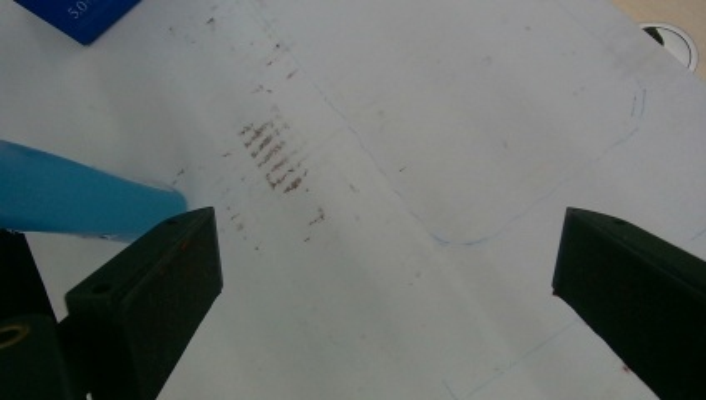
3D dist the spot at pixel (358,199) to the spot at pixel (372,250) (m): 0.04
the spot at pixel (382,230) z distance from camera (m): 0.26
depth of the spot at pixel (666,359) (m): 0.06
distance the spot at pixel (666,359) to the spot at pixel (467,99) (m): 0.23
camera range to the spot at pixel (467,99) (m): 0.27
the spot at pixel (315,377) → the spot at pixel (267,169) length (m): 0.16
